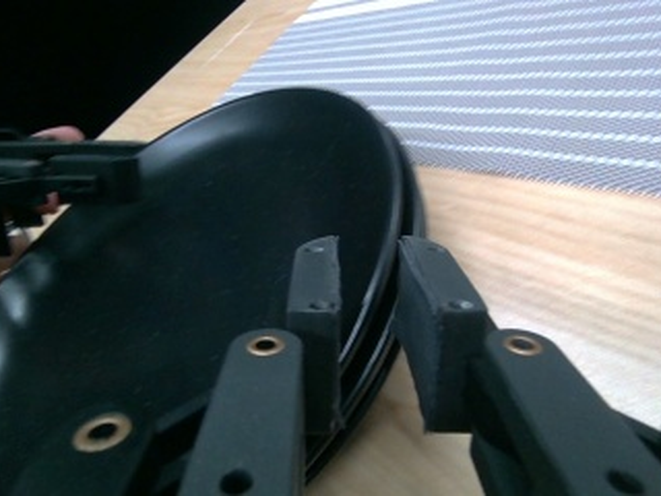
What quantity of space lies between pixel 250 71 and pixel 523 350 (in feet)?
1.25

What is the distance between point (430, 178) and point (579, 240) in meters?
0.07

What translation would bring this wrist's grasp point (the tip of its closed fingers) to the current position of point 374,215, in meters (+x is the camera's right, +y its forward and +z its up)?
(0.007, 0.051, 0.018)

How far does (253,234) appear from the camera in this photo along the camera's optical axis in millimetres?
210

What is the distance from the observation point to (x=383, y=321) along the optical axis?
108 mm

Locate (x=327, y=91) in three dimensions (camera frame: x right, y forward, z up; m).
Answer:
(-0.001, 0.199, 0.069)

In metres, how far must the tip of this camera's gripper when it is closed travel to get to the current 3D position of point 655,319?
0.08

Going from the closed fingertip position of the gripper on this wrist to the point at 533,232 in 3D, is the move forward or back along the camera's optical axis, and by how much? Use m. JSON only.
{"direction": "forward", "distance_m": 0.047}

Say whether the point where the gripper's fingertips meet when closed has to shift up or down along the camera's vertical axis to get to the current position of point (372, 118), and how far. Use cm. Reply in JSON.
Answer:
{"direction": "up", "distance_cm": 5.6}

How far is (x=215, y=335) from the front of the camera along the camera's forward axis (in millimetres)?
187

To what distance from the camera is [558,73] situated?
0.672 ft

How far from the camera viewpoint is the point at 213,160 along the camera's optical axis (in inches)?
9.55

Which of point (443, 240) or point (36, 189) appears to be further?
point (36, 189)

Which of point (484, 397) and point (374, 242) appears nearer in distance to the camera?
point (484, 397)

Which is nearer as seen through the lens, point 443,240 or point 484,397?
point 484,397

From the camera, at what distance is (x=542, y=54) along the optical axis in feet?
0.72

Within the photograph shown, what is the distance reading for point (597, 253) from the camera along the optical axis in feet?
0.47

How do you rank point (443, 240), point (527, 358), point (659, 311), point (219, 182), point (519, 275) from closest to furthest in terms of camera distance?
point (527, 358)
point (659, 311)
point (519, 275)
point (443, 240)
point (219, 182)

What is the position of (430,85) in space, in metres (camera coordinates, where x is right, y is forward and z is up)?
(0.056, 0.248, 0.090)

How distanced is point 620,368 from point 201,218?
189mm

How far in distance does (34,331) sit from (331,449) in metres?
0.18

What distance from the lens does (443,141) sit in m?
0.21

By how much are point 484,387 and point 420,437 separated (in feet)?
0.25

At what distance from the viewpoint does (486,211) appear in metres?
0.17

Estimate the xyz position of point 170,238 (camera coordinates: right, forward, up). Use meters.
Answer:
(-0.083, 0.234, 0.005)

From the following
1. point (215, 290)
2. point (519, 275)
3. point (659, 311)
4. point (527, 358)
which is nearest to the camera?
point (527, 358)

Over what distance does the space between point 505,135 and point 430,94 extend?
61 mm
